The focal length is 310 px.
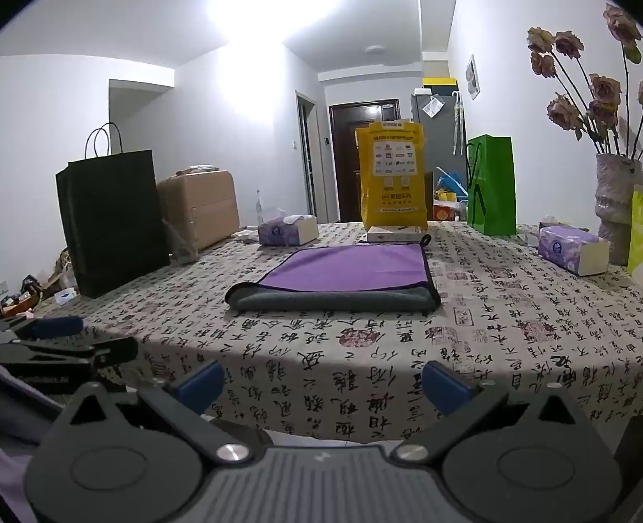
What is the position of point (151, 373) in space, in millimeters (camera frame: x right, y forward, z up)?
(-245, 369, -154)

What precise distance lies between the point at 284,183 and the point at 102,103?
2.28 m

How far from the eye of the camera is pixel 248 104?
9.843 ft

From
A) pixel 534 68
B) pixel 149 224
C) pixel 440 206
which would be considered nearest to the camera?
pixel 534 68

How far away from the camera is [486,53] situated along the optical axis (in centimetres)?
149.3

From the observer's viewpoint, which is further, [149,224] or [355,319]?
[149,224]

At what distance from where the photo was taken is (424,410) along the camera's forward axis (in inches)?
9.97

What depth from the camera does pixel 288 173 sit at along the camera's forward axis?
11.294 ft

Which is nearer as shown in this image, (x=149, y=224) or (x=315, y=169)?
(x=149, y=224)

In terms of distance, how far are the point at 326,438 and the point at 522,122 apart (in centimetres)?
164.7

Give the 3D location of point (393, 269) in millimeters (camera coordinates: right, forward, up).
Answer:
(122, 512, -13)

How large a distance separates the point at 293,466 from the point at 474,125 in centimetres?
304.4

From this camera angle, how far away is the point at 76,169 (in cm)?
50.2

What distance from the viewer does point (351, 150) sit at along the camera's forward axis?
15.996 ft

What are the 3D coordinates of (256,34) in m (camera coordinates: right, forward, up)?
(-0.731, 2.730, 2.626)

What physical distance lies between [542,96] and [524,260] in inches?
37.80

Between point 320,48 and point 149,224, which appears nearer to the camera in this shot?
point 149,224

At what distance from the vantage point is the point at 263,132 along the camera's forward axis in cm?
304.4

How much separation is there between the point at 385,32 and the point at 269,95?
1.69 m

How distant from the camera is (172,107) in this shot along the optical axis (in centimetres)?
323.2

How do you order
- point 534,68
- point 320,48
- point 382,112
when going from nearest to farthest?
point 534,68
point 320,48
point 382,112

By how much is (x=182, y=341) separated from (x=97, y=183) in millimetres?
496

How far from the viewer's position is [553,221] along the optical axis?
0.72 meters
